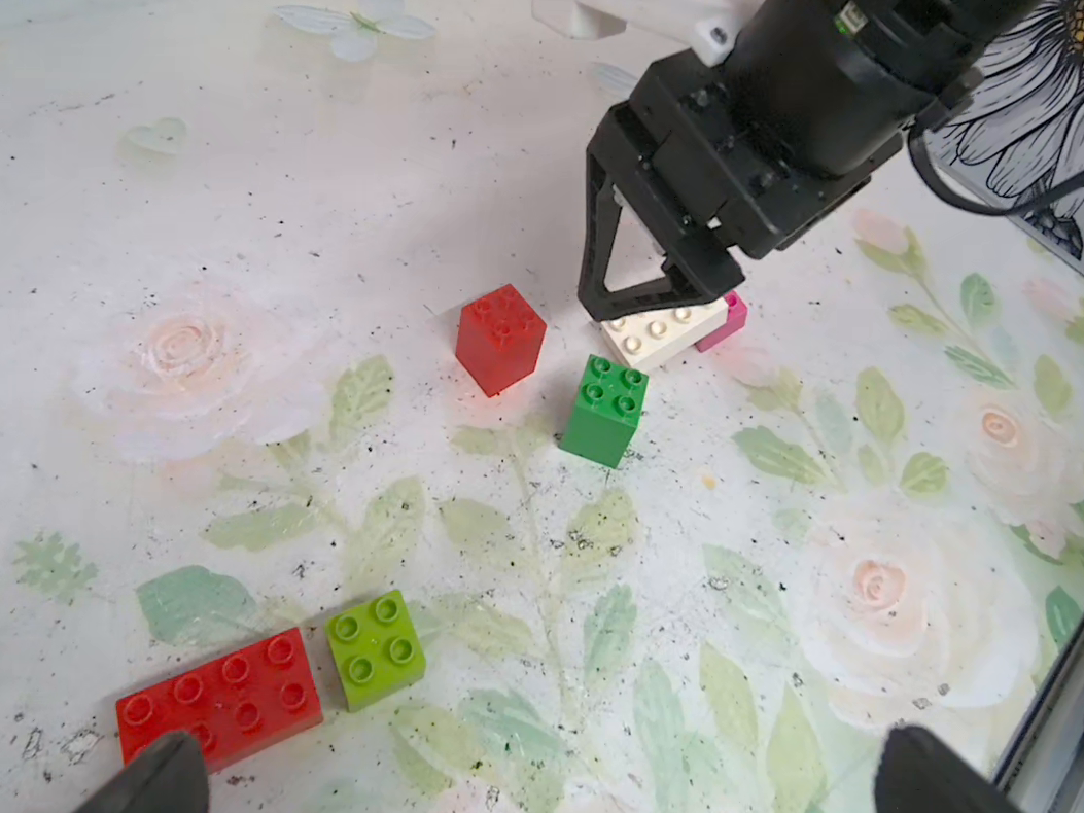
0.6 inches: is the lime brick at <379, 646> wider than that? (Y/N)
Y.
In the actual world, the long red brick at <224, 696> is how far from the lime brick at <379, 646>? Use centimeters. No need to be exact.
About 5 centimeters.
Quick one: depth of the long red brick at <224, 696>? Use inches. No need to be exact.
About 10 inches.
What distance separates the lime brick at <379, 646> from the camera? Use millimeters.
About 264 millimeters.
